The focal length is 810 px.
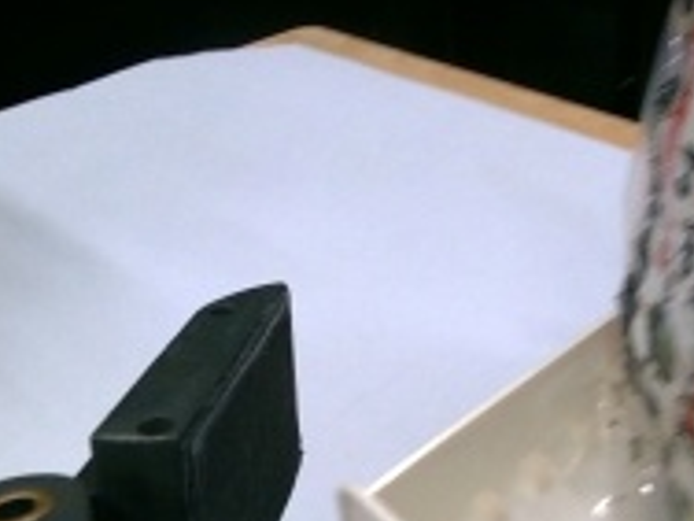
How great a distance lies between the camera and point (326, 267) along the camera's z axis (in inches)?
17.27

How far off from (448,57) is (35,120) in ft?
4.036

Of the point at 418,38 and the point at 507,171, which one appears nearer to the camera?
the point at 507,171

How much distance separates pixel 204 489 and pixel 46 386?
0.342 metres

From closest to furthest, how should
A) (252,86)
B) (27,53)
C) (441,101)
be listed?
(441,101), (252,86), (27,53)

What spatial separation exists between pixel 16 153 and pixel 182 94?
133mm

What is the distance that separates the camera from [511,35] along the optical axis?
1.796 metres

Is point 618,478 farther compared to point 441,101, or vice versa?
point 441,101

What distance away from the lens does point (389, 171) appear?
52.3 cm

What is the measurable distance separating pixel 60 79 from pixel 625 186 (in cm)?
112.3

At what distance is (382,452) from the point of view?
0.324 metres

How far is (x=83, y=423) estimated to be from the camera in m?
0.363

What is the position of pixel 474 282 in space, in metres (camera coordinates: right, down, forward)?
(0.067, 0.011, 0.412)

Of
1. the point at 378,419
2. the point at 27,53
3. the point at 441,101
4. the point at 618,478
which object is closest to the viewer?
the point at 618,478

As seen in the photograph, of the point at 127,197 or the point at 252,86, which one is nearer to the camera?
the point at 127,197

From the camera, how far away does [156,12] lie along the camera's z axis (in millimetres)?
1462

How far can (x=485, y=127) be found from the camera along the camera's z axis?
56.5 cm

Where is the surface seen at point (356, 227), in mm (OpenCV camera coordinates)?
(7, -19, 472)

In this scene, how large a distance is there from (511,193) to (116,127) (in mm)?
308

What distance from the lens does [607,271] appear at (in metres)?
0.406

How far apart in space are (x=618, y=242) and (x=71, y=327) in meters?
0.287

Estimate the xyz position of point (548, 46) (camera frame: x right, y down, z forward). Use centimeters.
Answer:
(45.0, -47.8, 175.4)

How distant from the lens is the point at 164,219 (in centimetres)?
50.2
